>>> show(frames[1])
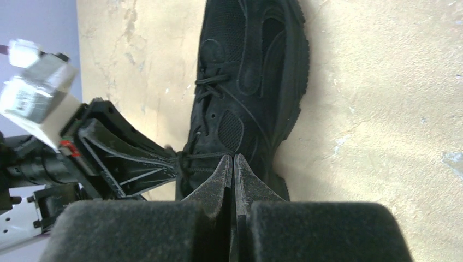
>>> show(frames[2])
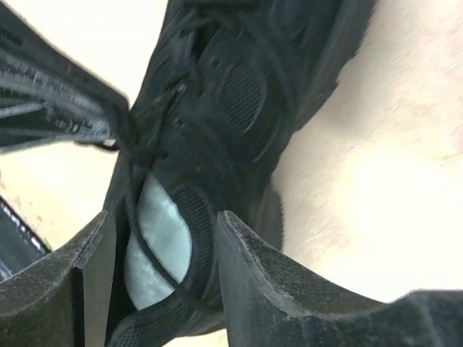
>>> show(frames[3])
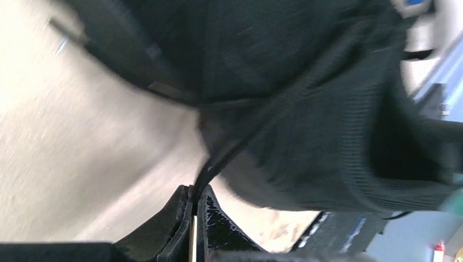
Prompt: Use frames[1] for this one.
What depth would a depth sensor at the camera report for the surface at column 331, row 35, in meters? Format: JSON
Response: {"answer_m": 0.189}

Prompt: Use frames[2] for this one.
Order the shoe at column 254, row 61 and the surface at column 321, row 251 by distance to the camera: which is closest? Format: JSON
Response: {"answer": "shoe at column 254, row 61"}

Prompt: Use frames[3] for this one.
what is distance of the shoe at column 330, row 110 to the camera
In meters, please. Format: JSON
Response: {"answer_m": 0.117}

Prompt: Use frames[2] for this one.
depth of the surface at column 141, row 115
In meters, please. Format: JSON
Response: {"answer_m": 0.192}

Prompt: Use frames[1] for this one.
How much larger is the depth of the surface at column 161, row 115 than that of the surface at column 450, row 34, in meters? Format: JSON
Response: {"answer_m": 0.234}

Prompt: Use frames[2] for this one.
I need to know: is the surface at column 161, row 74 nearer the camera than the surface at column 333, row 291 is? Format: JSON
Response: {"answer": false}

